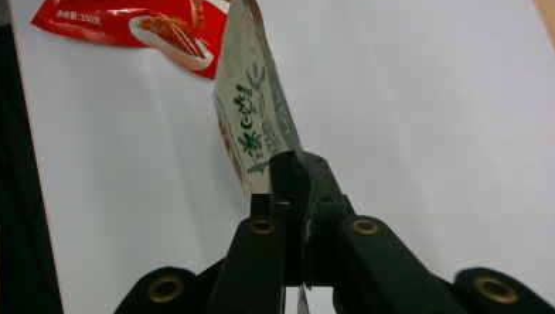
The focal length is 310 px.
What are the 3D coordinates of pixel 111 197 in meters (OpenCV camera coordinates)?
(-0.131, 0.032, 0.237)

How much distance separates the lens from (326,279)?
0.258ft

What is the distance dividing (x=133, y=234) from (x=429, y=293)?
0.763 ft

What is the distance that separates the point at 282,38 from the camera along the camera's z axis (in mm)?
283

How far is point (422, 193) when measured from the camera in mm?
275

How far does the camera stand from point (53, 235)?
22.7 cm

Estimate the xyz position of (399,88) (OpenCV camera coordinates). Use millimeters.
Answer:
(114, -64, 291)

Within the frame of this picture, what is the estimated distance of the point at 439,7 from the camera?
313 mm

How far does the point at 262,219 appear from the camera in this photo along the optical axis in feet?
0.239

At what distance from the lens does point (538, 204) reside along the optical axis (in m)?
0.289

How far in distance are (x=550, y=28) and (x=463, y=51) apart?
13.3cm

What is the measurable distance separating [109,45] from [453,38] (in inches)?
12.75

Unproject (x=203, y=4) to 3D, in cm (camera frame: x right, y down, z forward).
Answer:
(-6.3, -12.9, 25.8)

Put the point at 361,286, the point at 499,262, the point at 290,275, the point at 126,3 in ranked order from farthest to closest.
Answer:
the point at 499,262 > the point at 126,3 > the point at 290,275 > the point at 361,286

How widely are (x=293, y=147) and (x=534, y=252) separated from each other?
11.98 inches

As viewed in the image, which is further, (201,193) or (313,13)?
(313,13)

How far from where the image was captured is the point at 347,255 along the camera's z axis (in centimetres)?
6.5

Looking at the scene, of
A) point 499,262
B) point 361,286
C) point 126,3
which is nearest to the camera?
point 361,286

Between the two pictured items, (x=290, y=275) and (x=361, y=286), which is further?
(x=290, y=275)

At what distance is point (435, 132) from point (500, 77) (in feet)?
0.313

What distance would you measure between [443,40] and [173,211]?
0.986ft

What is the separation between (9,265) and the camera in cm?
27.7
